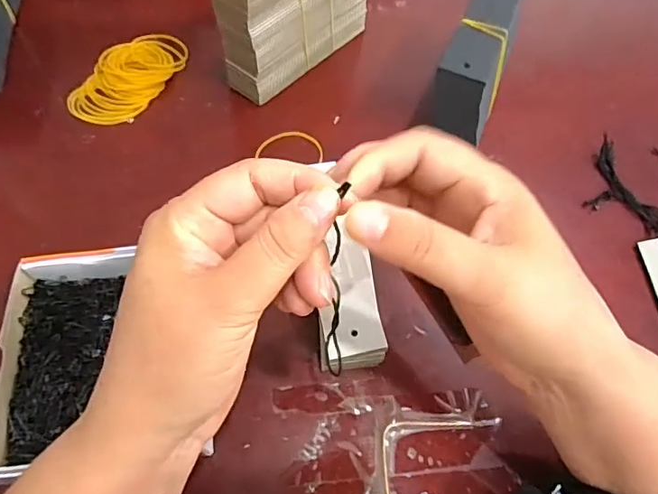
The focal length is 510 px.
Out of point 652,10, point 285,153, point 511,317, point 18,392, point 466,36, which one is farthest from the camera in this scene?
point 652,10

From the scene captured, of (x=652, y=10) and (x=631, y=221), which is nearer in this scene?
(x=631, y=221)

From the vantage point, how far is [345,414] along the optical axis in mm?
283

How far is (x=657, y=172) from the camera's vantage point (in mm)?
375

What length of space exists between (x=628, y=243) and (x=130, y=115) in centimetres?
36.5

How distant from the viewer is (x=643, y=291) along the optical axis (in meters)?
0.329

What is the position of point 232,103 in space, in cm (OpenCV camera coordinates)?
(-7.3, -10.9, 38.9)

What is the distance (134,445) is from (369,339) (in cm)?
13.4

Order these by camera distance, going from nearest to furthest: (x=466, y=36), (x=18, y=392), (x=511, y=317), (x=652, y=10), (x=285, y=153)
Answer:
1. (x=511, y=317)
2. (x=18, y=392)
3. (x=466, y=36)
4. (x=285, y=153)
5. (x=652, y=10)

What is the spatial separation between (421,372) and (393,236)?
0.141 m

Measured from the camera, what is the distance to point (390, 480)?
268 millimetres

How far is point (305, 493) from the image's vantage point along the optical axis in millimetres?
262

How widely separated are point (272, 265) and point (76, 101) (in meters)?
0.284

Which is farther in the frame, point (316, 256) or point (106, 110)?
point (106, 110)

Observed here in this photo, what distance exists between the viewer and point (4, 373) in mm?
261

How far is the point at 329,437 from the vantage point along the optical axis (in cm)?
27.6

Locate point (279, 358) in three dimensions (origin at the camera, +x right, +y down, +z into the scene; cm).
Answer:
(-2.8, 6.3, 29.6)

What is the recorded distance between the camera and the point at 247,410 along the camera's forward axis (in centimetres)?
28.1

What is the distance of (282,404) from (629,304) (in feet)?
0.758

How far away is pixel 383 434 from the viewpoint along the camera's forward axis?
277 millimetres

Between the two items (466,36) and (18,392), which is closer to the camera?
(18,392)

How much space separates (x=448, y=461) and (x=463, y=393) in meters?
0.038

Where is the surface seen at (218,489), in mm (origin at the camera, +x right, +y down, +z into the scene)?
(-55, 121, 262)
